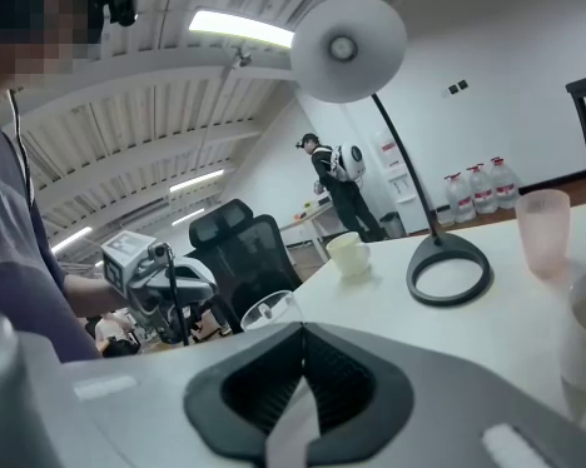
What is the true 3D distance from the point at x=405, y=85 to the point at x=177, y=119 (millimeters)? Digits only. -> 3080
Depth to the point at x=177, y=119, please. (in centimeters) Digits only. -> 232.4
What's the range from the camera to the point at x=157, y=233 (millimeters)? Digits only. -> 4263
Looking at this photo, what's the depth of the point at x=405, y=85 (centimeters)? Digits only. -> 159.1
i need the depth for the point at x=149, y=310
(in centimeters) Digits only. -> 24.5
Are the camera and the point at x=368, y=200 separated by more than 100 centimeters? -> yes
